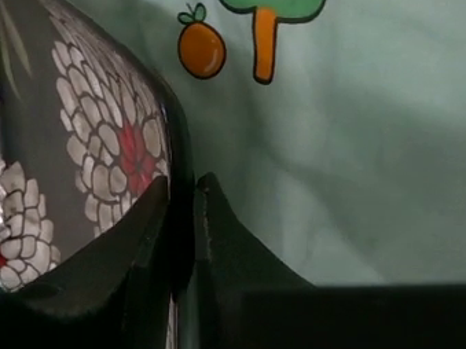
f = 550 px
- lateral offset of the plate at (73,147) from the gripper fingers? Roughly is fine.
- Left: 0.05 meters
- The plate at (73,147) is how far from the camera? Roughly is fine.
- 0.22 meters
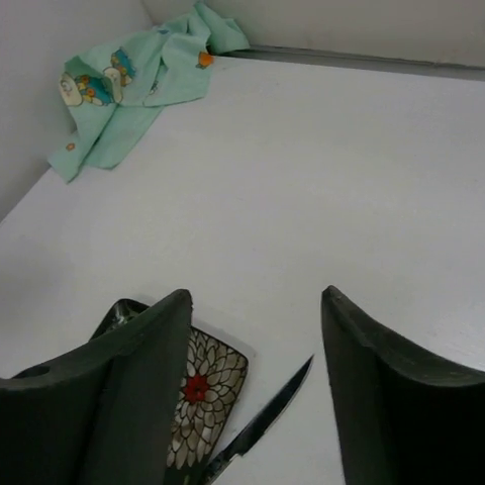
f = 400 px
- The table knife at (263,419) is how far from the camera? Roughly is fine.
- 0.37 meters
